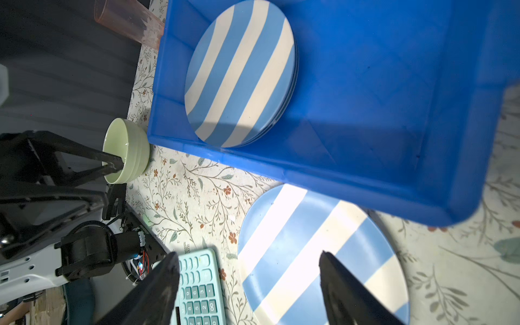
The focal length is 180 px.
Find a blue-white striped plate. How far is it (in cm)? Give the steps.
Location: (298, 222)
Edge pixels: (238, 255), (394, 253)
Size in pixels = √((394 − 238)² + (255 − 253)²) = 156 px
Real size ≈ 19.7 cm
Depth = focal length × real size ÷ size in pixels = 180 × 19.7 ÷ 156 = 22.7 cm
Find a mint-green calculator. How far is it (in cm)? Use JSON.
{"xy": [199, 302], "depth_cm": 30.8}
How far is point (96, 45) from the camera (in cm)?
53.5
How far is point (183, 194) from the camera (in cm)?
39.1
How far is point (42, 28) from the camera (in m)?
0.450
